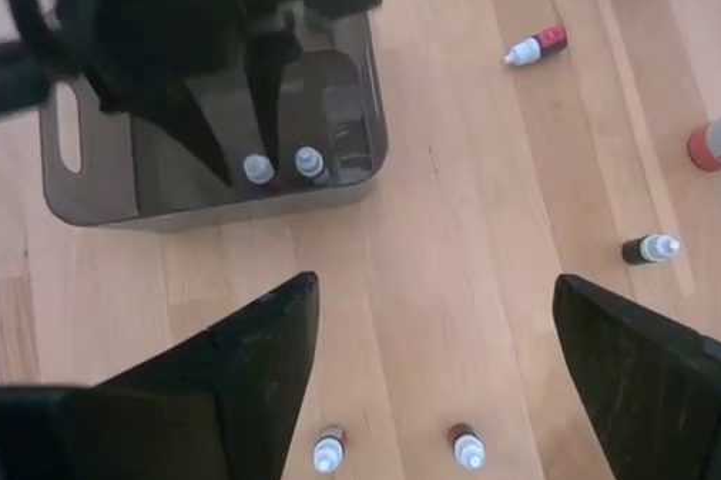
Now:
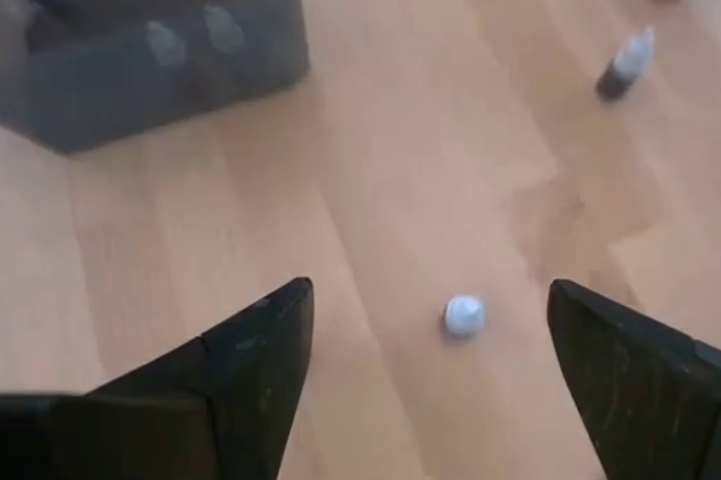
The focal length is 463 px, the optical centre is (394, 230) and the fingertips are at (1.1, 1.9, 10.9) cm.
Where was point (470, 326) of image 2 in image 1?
[473, 462]
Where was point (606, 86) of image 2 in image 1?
[630, 255]
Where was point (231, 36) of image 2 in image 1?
[315, 166]
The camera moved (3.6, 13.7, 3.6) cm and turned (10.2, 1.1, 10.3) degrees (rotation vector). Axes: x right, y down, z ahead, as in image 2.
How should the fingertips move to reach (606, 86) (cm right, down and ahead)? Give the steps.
Same point in image 1: (630, 255)
Lens distortion: small
With the camera's turn undone = (630, 255) rotated by (-10.2, -1.1, -10.3) degrees = (631, 295)
Disparity in y = 295 − 86 = 209 px
Pixels from centre = 295 − 230 = 65 px
Depth = (focal length × move down − pixels from centre × move ahead) ÷ disparity = (463 × 13.7 − 65 × 3.6) ÷ 209 = (6343.1 − 234) ÷ 209 = 6109.1 ÷ 209 = 29.2 cm
Right of the camera ≈ 13.5 cm
Down from the camera ≈ -9.2 cm
Offset = (right, down, depth) − fingertips = (13.5, -9.2, 29.2) − (1.1, 1.9, 10.9) = (12.4, -11.1, 18.3) cm
Would closing now pinch that exact spot? no
